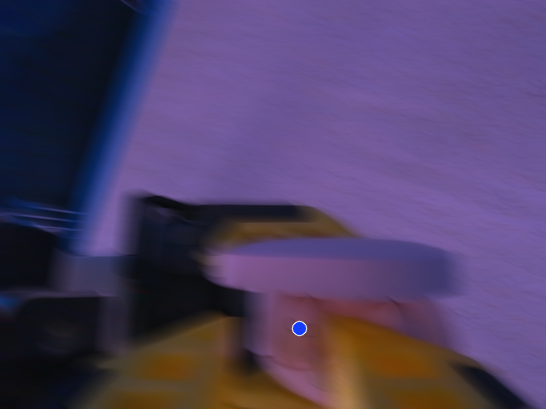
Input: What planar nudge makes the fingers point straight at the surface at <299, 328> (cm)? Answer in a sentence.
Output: Adjust 0.6 cm right and 0.1 cm up.
